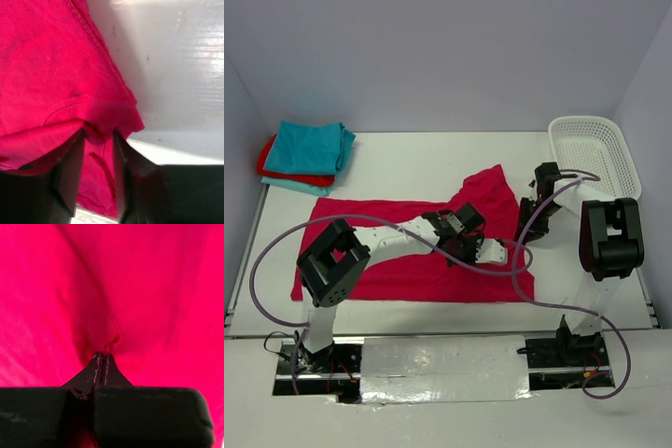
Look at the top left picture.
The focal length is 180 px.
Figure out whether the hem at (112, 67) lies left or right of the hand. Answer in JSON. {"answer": "right"}
